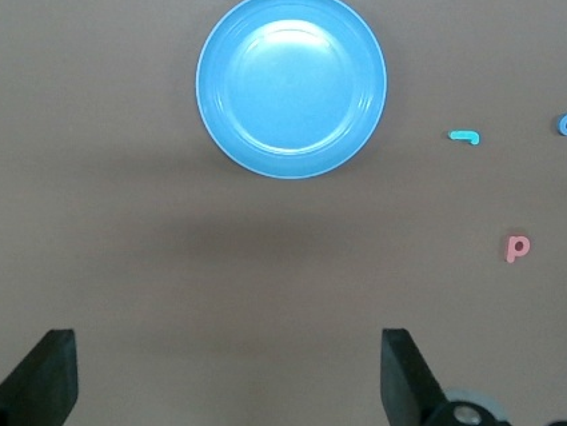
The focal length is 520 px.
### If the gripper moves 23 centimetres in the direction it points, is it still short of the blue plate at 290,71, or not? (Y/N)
Y

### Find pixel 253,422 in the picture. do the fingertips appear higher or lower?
The fingertips are higher in the picture.

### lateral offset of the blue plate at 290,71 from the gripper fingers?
The lateral move that lines the hand up with the blue plate at 290,71 is 3.8 centimetres right.

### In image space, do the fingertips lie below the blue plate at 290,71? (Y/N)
Y.

